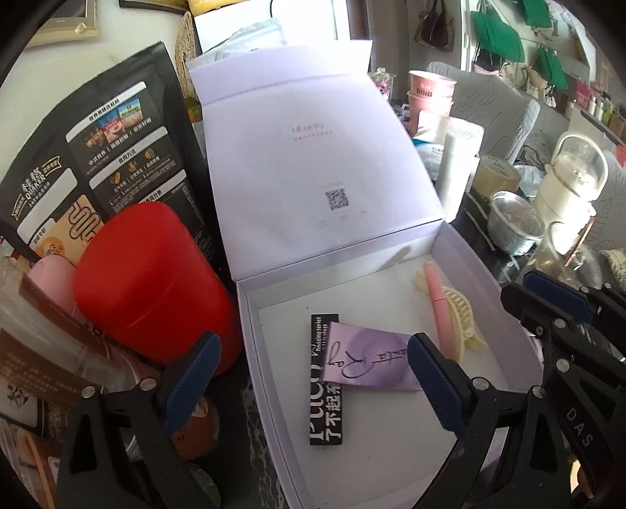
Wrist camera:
In this image, which is closer: the purple card near [367, 362] or the surface at [376, 295]?
(A) the purple card near [367, 362]
(B) the surface at [376, 295]
Answer: A
what's the real distance the purple card near [367, 362] to the surface at [376, 295]
(A) 7 inches
(B) 3 inches
(C) 2 inches
(D) 13 inches
Answer: B
Is the surface at [271, 312] or the surface at [148, 384] the nearer one?
(A) the surface at [148, 384]
(B) the surface at [271, 312]
Answer: A
What depth would a depth sensor at the camera report for the surface at [310, 91]?
(A) 26 inches
(B) 15 inches
(C) 43 inches
(D) 9 inches
Answer: D
Please report the distance between the lens and the surface at [348, 181].
(A) 22 inches
(B) 14 inches
(C) 9 inches
(D) 5 inches
Answer: C
Compare the depth of the surface at [416, 359] and the surface at [380, 161]. Which is farther?
(A) the surface at [380, 161]
(B) the surface at [416, 359]
Answer: A
I'd like to know the distance between the surface at [348, 181] and the surface at [148, 384].
(A) 18 inches
(B) 9 inches
Answer: B
